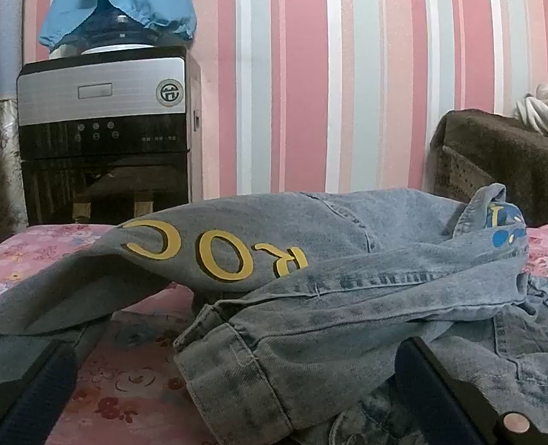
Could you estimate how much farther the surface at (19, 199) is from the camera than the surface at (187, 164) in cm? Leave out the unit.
18.5
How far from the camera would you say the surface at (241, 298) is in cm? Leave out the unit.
24.5
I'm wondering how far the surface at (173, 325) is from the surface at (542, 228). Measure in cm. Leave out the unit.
67.1
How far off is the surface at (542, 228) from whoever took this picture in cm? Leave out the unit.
61.1
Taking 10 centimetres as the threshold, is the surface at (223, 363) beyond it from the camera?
yes
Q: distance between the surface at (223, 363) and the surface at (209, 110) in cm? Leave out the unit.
88.3
